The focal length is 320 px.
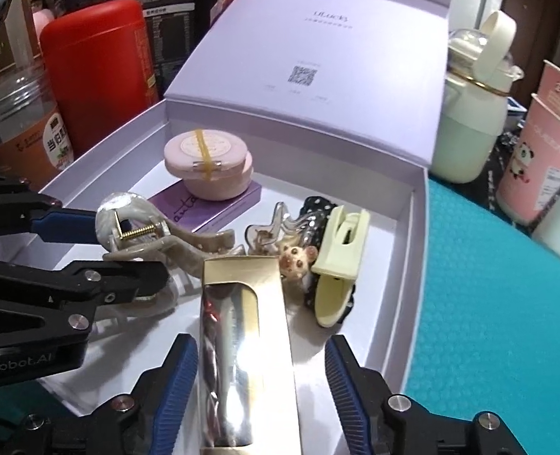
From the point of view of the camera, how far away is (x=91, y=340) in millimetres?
151

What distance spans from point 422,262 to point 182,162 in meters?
0.148

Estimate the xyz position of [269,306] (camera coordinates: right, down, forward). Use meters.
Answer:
(-0.004, 0.033, 0.130)

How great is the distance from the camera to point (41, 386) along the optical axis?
0.125 m

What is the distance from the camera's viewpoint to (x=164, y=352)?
0.504 feet

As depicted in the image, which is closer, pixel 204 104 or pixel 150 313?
pixel 150 313

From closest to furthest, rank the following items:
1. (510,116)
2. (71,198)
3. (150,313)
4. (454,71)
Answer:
(150,313), (71,198), (454,71), (510,116)

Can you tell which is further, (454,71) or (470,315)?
(454,71)

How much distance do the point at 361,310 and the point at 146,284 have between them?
12.3cm

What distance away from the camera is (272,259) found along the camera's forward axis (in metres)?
0.147

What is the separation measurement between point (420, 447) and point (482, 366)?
0.149m

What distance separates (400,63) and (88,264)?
26.1cm

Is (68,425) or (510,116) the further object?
(510,116)

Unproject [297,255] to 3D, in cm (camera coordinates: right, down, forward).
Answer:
(0.9, 1.5, 16.6)

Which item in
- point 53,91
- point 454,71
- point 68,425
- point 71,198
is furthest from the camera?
point 454,71

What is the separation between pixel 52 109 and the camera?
0.201 m

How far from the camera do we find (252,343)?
118 millimetres

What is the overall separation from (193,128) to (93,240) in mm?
145

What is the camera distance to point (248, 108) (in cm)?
23.1

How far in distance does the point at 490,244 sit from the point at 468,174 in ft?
0.301

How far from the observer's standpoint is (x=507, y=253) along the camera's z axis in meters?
0.228

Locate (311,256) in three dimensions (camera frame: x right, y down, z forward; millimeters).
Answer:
(17, 15, 167)

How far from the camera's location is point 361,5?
0.253 meters
